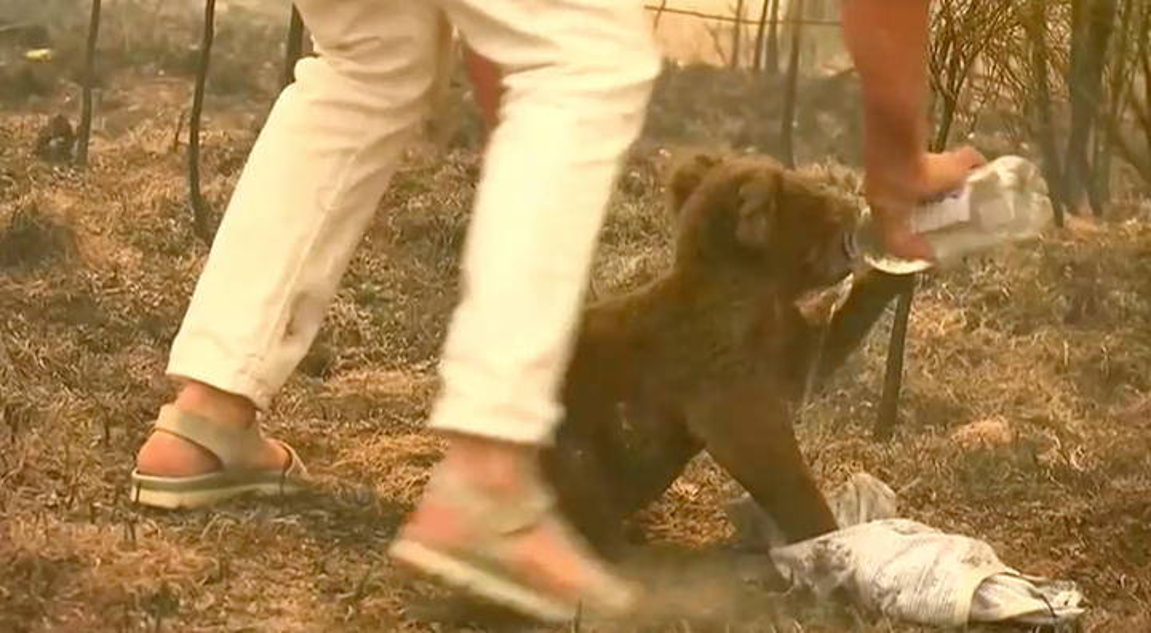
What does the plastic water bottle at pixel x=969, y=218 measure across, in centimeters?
That'd be about 7.3 cm.

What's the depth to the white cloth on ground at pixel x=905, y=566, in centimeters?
It's roughly 272.4 cm from the lens.

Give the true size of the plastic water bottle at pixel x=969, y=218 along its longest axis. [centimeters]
Best guess, 22.8 cm.

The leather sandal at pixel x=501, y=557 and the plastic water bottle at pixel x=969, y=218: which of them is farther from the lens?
The plastic water bottle, it's more distant.

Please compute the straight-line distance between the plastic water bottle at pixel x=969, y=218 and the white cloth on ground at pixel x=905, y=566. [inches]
About 17.0 in, straight-line.

